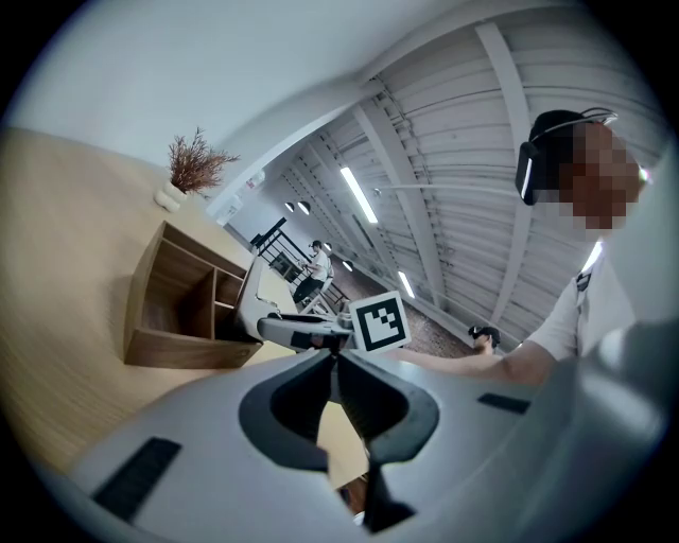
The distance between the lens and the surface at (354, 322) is 0.17 m.
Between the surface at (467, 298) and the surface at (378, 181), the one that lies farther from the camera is the surface at (467, 298).
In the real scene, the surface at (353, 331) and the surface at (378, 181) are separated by 2.83 m, point to point.
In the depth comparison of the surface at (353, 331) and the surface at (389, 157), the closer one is the surface at (353, 331).
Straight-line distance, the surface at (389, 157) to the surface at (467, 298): 3.07 m.
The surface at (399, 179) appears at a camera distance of 1.89 m.
